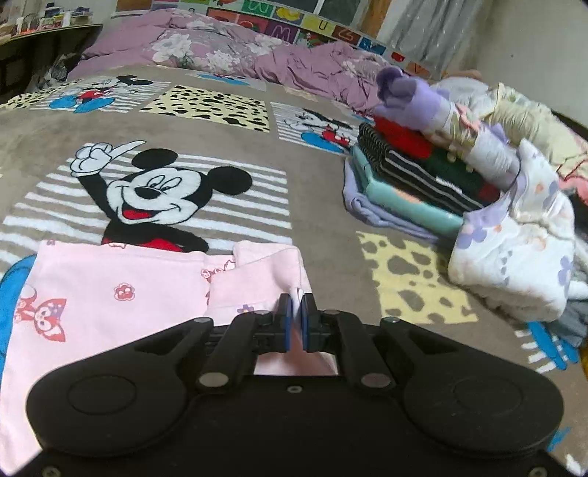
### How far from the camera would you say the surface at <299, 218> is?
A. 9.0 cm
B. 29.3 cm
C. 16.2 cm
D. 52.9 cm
B. 29.3 cm

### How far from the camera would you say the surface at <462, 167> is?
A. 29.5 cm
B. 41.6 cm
A. 29.5 cm

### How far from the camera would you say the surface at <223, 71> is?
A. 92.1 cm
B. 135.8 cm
A. 92.1 cm

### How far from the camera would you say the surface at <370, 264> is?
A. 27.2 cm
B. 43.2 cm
A. 27.2 cm

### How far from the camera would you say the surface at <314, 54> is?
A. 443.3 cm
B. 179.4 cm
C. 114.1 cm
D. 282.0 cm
C. 114.1 cm

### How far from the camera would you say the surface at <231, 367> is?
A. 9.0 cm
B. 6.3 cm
B. 6.3 cm

